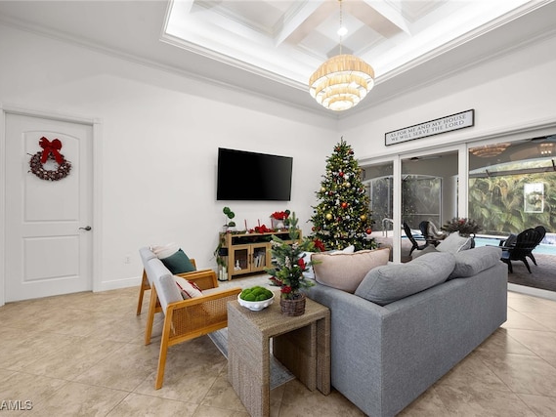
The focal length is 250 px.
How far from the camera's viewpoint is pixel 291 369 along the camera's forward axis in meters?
1.76

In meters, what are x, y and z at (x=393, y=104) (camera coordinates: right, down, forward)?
(2.13, -1.94, 4.68)

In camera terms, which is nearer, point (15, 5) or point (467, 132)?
point (15, 5)

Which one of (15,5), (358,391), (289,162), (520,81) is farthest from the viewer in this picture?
(289,162)

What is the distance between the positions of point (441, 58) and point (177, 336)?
460cm

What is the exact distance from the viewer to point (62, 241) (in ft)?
10.5

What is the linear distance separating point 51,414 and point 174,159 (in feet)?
10.3

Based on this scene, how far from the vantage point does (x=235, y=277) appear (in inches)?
163

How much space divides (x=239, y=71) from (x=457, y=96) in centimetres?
335

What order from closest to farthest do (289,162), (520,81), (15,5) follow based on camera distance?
(15,5) → (520,81) → (289,162)

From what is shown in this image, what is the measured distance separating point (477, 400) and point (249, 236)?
130 inches

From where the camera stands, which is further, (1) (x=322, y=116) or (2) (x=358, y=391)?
(1) (x=322, y=116)

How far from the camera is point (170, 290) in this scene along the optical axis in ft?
5.45

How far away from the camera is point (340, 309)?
4.90 feet

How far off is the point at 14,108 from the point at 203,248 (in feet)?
9.30

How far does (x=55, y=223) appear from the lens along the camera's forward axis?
10.3 feet

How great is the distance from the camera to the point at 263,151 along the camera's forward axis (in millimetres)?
4734

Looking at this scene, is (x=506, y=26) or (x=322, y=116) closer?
(x=506, y=26)

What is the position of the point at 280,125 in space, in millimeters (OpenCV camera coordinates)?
(54, -1624, 4938)

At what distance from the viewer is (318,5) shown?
3.06 meters

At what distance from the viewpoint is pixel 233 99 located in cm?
439

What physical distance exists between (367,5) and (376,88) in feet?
4.97

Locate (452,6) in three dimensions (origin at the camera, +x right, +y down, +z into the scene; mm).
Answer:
(2179, -2522, 3154)
